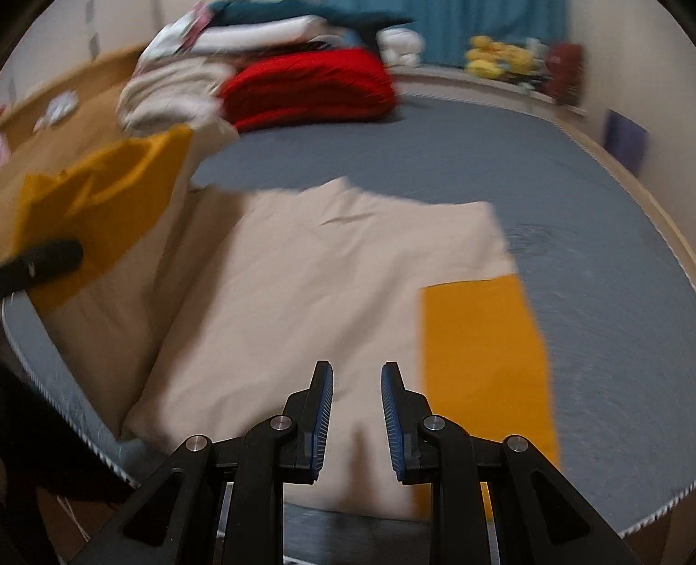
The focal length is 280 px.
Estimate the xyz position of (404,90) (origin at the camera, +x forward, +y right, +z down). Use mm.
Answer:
(1039, 250, -873)

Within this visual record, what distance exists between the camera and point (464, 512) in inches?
1.83

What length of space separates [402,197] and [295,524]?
1.442 feet

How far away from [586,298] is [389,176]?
0.384 meters

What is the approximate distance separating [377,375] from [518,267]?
0.233 metres

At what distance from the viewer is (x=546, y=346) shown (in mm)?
232

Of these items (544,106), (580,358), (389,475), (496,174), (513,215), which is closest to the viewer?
(389,475)

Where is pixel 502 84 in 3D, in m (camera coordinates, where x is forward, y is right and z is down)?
(0.880, 0.676, -0.892)

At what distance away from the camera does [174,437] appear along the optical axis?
0.174 meters

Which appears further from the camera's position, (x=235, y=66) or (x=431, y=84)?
(x=431, y=84)

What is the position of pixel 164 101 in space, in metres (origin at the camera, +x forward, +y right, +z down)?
(0.717, -0.686, -0.681)

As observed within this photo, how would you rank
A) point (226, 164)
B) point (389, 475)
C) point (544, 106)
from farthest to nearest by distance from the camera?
point (544, 106), point (226, 164), point (389, 475)

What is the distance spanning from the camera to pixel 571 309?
26.0cm

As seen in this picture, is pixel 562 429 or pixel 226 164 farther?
pixel 226 164

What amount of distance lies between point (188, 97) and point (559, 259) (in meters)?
1.153

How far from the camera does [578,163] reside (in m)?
0.595

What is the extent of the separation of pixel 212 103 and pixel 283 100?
0.938 ft

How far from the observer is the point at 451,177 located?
1.573 ft

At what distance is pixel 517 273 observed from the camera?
30.6cm

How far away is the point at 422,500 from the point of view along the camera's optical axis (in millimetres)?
152

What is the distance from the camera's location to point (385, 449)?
18.5cm

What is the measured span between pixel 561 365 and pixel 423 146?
22.33 inches

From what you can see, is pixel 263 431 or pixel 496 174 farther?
pixel 496 174
